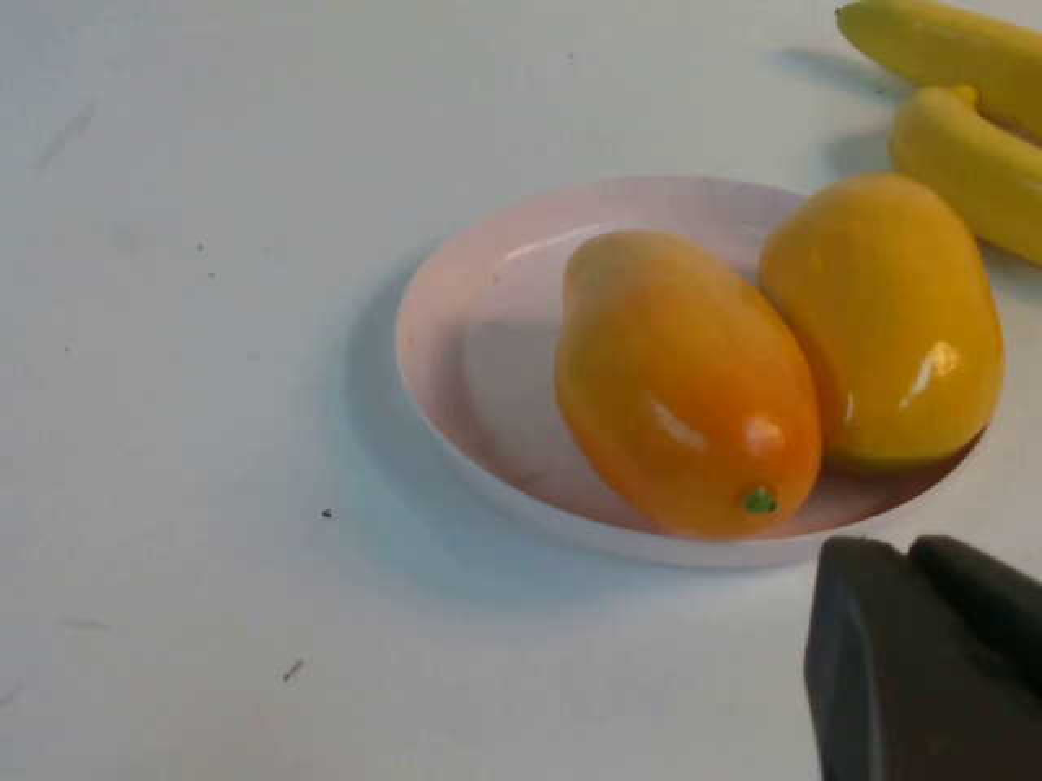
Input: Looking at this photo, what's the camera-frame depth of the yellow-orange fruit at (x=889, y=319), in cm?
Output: roughly 26.0 centimetres
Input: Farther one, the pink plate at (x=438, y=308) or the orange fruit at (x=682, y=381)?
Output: the pink plate
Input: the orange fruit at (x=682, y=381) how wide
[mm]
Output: roughly 65 millimetres
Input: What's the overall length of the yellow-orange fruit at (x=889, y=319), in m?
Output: roughly 0.089 metres
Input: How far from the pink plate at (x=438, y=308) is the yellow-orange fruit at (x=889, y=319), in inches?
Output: roughly 5.8 inches
